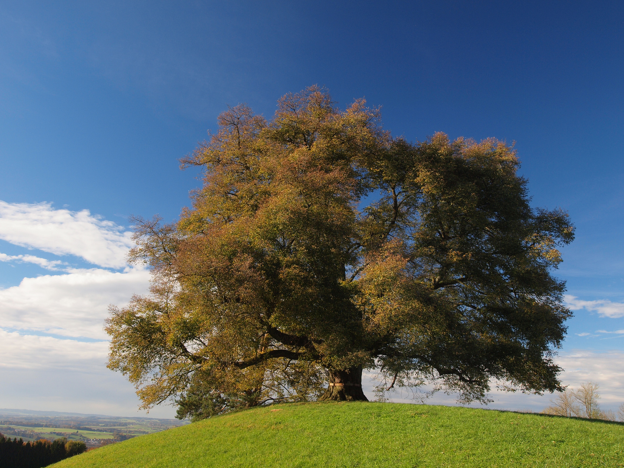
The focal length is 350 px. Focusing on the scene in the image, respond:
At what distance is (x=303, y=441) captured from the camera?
1186 cm

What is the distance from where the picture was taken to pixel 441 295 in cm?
1838

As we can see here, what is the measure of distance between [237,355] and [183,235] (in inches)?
403

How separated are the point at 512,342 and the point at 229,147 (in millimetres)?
22882

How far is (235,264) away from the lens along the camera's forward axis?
1712cm

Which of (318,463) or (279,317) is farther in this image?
(279,317)

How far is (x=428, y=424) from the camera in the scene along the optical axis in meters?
12.4

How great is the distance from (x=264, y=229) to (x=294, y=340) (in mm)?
7420

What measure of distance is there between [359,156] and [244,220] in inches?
379

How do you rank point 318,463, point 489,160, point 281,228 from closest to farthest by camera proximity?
point 318,463, point 281,228, point 489,160

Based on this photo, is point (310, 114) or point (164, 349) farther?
point (310, 114)

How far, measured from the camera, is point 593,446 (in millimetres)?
9914

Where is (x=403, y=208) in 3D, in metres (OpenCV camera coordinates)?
(6.65, -1.84, 25.30)

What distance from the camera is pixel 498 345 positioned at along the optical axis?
1922 cm

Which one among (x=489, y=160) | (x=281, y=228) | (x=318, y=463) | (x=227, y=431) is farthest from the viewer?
(x=489, y=160)

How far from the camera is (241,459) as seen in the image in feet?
36.5

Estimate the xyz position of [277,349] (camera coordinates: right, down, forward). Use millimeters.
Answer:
(-2144, 7213, 21688)

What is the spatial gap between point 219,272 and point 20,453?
5359 centimetres

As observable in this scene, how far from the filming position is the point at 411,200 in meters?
22.9

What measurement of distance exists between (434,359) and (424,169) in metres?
10.8

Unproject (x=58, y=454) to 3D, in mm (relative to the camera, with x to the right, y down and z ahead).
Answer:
(-36814, 32027, 50656)

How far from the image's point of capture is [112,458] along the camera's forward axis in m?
14.4
